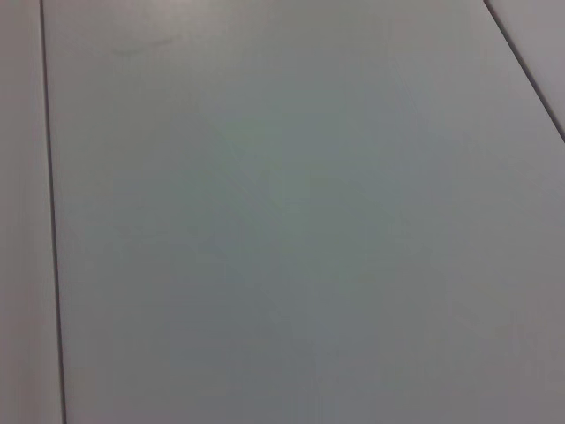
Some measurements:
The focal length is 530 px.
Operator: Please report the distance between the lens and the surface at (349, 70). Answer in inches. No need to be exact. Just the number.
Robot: 17
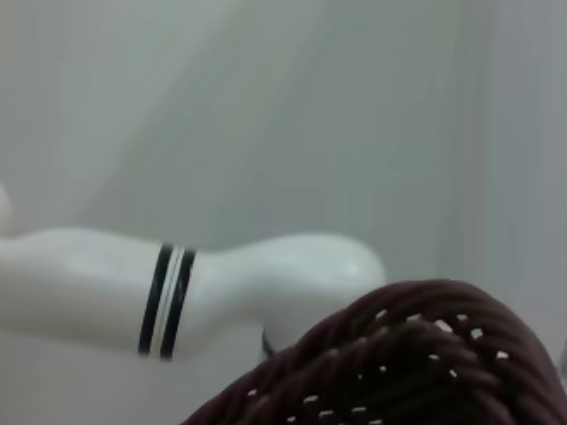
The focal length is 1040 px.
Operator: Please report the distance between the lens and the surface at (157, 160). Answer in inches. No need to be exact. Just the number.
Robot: 50
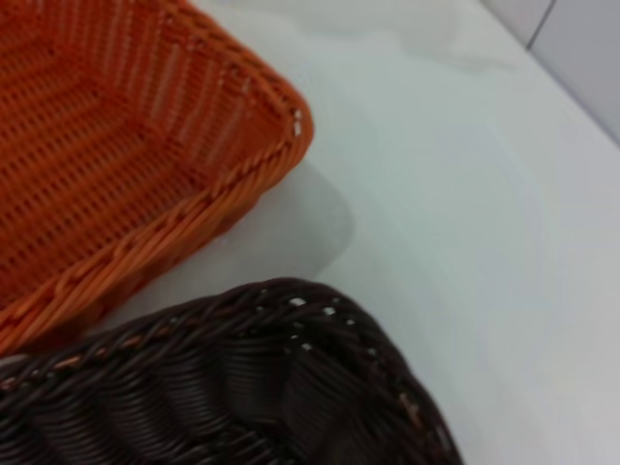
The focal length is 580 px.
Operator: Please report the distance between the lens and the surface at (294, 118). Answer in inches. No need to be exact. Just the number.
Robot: 12
